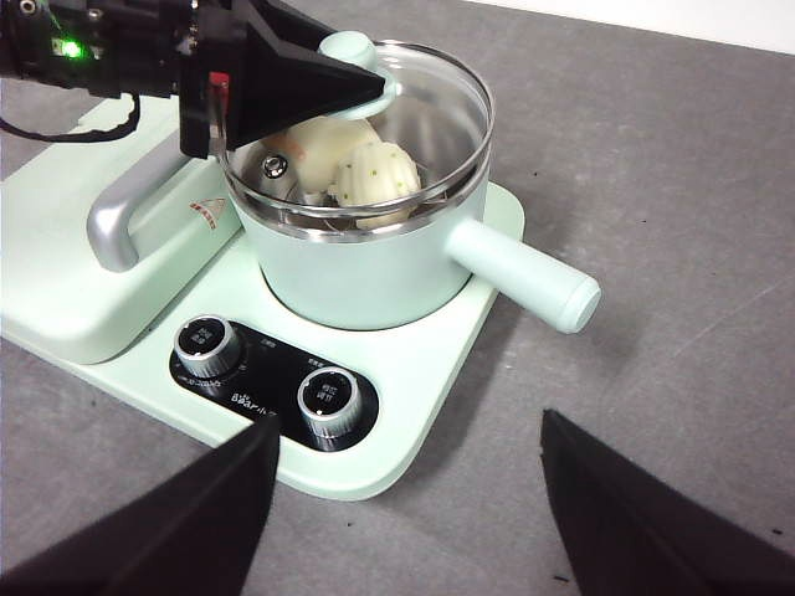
[request] Distance of the mint-green steel-rimmed steamer pot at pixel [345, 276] from the gripper fingertips?
[reply] 19.1 cm
